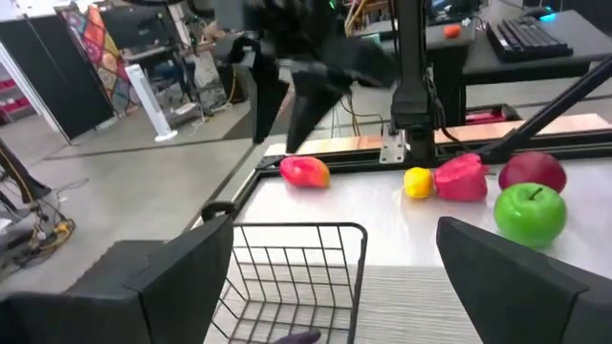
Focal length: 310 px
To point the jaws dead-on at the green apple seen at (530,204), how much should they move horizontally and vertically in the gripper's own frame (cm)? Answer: Right: 26.5cm / down: 11.1cm.
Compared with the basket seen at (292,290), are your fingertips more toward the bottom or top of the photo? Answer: Top.
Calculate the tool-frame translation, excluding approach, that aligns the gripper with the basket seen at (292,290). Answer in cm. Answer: Left: 3.5cm / down: 25.1cm.
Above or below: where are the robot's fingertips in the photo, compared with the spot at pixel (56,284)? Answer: Above.
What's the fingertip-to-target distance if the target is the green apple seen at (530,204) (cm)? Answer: 38.2cm.
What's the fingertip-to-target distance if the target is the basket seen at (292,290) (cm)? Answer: 36.6cm.
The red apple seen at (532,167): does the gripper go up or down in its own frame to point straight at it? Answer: Down.
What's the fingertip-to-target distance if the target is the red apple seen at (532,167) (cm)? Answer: 45.0cm.
